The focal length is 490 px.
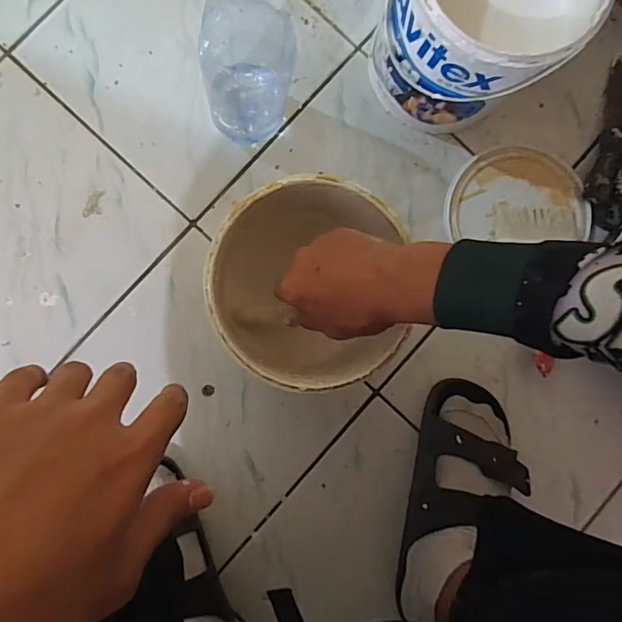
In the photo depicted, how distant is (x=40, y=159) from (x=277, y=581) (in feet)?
1.868

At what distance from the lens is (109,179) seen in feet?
1.841

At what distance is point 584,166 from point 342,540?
0.553 metres

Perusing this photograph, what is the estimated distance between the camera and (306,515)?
60.3 centimetres

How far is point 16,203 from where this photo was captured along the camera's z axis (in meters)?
0.547

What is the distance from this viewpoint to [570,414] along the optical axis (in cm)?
64.1

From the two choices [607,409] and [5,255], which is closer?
[5,255]

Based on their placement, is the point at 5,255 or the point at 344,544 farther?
the point at 344,544

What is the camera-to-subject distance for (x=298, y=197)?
1.735 feet

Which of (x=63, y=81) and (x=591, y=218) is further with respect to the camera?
(x=591, y=218)

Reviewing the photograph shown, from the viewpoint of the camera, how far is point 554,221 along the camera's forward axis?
616 millimetres

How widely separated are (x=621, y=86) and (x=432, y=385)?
0.458m

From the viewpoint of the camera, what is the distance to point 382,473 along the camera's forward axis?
60.8cm

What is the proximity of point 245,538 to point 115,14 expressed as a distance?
650 millimetres

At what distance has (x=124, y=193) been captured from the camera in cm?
56.4

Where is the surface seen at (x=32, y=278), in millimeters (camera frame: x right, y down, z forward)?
(-328, -39, 553)

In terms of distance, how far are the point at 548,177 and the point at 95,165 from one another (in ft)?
1.844

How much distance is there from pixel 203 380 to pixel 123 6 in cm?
46.7

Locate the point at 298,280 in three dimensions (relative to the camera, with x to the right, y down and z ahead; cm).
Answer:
(-1.1, -2.4, 37.1)

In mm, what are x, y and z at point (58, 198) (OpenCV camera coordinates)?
(-301, -134, 554)

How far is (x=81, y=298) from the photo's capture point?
0.560m
